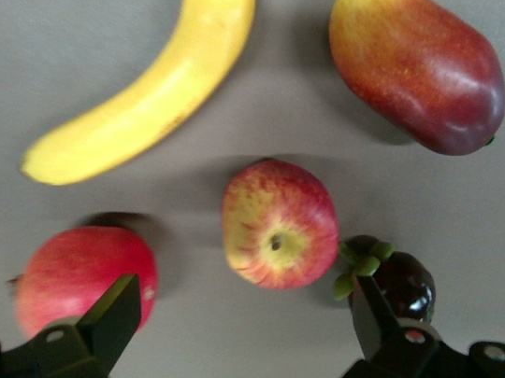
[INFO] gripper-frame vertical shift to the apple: up by 0.024 m
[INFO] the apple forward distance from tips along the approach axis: 0.032 m
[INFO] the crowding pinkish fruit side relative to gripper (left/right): left
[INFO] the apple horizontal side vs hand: right
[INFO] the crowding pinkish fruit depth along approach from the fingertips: 0.032 m
